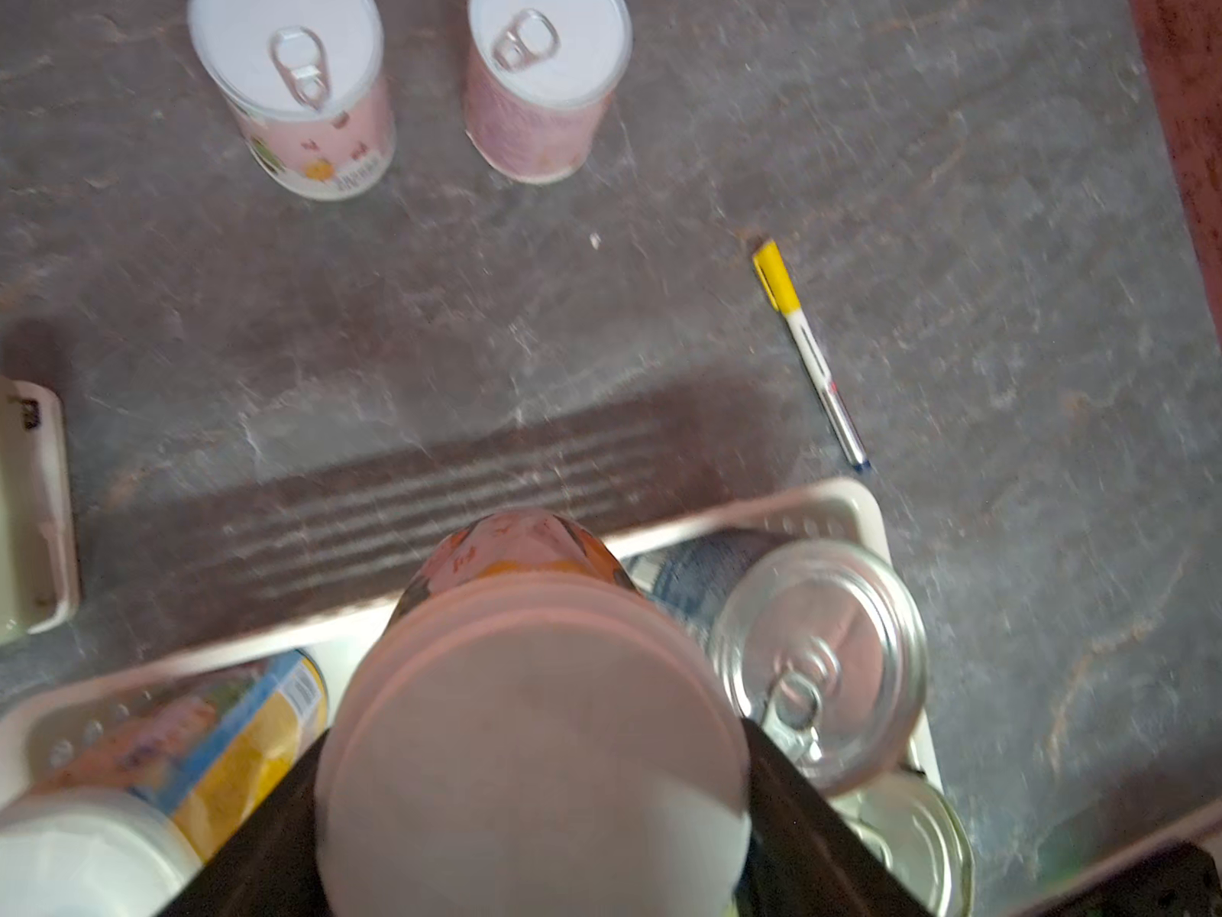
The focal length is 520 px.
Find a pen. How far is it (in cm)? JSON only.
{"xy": [765, 259], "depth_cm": 30.7}
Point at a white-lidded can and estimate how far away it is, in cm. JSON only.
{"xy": [551, 49], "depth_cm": 23.7}
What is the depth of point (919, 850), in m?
0.191
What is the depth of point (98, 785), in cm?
12.6
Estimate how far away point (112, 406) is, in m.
0.250
